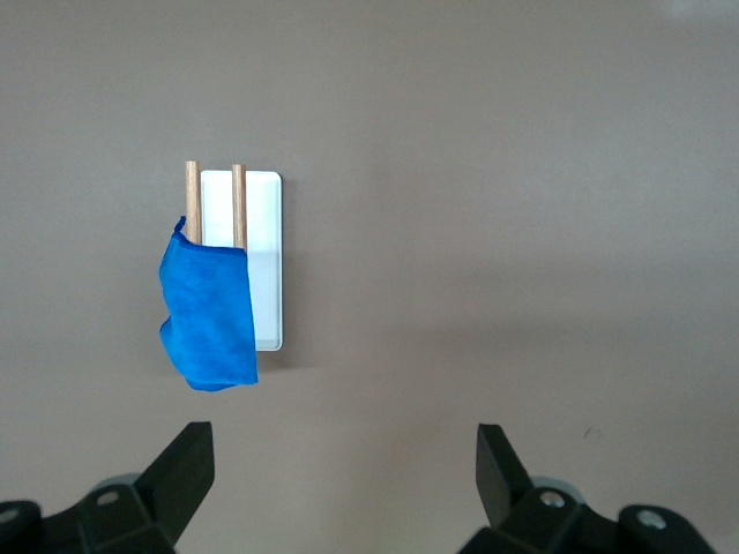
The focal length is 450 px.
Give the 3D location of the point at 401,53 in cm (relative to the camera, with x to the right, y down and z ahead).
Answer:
(3.7, -29.8, 58.0)

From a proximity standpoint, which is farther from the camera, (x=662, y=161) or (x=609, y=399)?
(x=609, y=399)

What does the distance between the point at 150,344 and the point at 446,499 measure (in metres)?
0.482

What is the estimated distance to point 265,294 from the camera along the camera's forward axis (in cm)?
60.7

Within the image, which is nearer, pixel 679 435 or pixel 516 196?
pixel 516 196

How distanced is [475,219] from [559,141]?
0.508 ft

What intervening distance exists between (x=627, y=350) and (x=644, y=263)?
0.127m

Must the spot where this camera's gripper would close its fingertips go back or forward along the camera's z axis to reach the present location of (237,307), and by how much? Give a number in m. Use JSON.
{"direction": "forward", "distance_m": 0.317}

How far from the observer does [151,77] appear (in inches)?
22.51

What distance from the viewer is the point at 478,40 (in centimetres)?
58.2

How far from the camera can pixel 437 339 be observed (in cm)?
63.2

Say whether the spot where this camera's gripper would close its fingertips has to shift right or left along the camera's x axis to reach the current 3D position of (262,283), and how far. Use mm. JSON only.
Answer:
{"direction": "left", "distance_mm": 139}

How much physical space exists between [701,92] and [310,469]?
756 mm

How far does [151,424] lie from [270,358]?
0.196 metres

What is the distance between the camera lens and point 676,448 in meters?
0.669

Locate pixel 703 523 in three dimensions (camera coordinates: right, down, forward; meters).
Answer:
(0.510, 0.373, 0.687)

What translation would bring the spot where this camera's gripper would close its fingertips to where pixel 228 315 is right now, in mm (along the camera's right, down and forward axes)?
(-144, -26, 313)

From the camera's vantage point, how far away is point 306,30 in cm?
57.2

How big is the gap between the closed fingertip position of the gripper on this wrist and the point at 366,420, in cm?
49.8

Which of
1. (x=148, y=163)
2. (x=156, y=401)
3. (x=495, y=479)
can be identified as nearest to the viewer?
(x=495, y=479)

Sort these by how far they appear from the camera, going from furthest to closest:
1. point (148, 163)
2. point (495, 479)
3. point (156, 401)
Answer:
point (156, 401), point (148, 163), point (495, 479)

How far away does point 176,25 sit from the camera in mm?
565

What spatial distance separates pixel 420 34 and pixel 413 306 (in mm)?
360

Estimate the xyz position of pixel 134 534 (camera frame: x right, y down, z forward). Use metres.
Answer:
(-0.047, 0.050, 0.088)

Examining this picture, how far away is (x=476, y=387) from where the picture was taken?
64.3 centimetres

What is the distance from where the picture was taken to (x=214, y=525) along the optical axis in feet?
2.147
